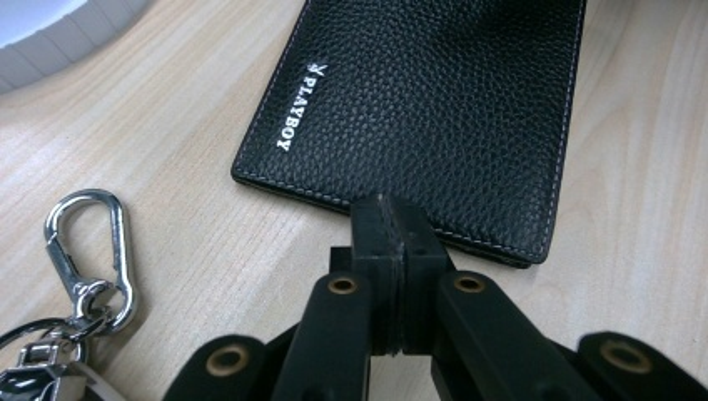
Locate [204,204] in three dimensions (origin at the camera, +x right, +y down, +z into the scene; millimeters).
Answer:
(-48, 1, 117)

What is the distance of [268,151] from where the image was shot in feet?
0.376

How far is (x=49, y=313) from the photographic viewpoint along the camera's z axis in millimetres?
105

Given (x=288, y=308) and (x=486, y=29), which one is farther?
(x=486, y=29)

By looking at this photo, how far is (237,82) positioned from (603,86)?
0.136 m

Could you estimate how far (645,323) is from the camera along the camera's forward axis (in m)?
0.106

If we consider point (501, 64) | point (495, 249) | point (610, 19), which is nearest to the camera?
point (495, 249)

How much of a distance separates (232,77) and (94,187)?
0.197 feet

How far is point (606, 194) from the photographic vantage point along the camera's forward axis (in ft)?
0.393

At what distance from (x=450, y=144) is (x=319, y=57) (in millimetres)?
54

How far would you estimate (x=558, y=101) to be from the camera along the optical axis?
12.1 centimetres

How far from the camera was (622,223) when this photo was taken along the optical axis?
11.7cm

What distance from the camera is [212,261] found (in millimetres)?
110

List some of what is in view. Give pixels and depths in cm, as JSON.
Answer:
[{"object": "keys", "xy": [50, 368], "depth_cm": 8.4}]

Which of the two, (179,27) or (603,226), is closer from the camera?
(603,226)

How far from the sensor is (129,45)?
0.138 meters

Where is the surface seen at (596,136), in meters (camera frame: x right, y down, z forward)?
(0.086, -0.023, 0.128)

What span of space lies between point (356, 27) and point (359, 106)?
0.033 metres
